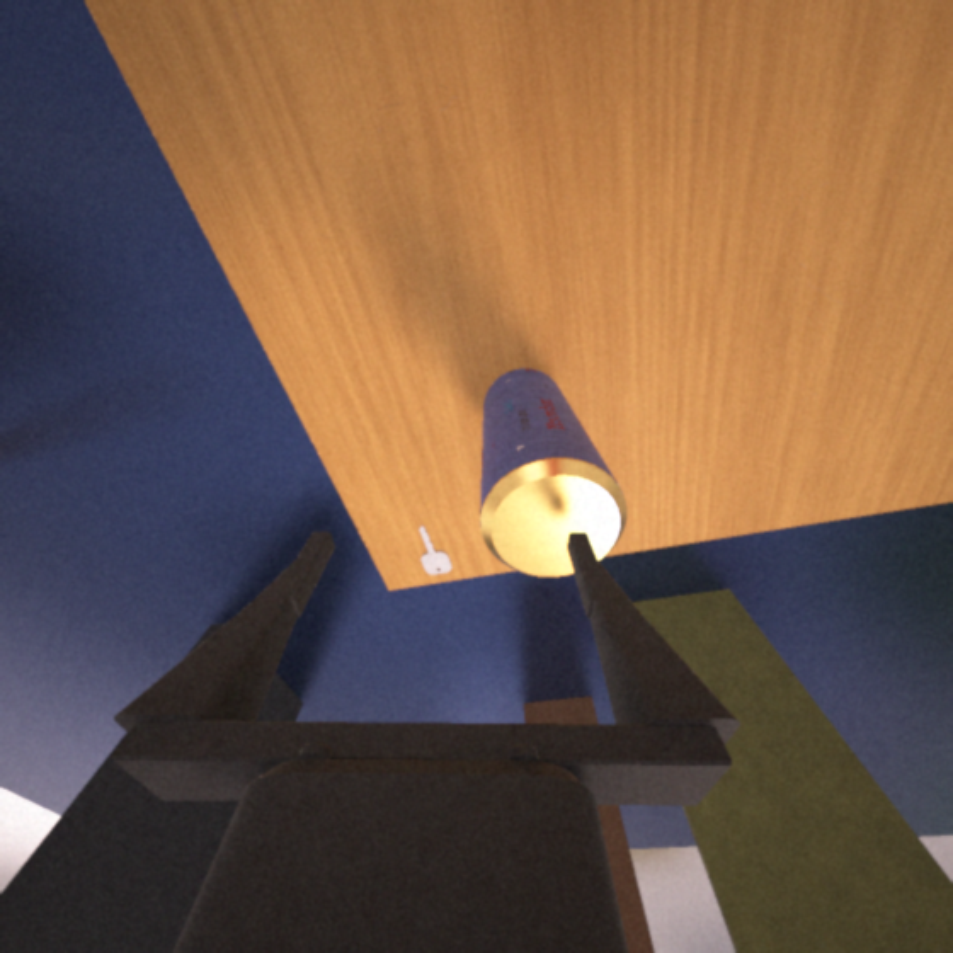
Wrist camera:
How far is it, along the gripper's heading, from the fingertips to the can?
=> Roughly 0.4 inches.
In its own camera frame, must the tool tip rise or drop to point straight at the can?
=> Head up to aim at the can.
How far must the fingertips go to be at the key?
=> 7.9 inches from the fingertips.
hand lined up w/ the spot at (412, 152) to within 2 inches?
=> Nope
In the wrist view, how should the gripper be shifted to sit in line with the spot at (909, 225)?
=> Move the gripper 9.3 inches to the right and 3.7 inches up.
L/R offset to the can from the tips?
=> 1.2 inches to the right or so.
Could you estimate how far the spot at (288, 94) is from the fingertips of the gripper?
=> 8.8 inches in a straight line.
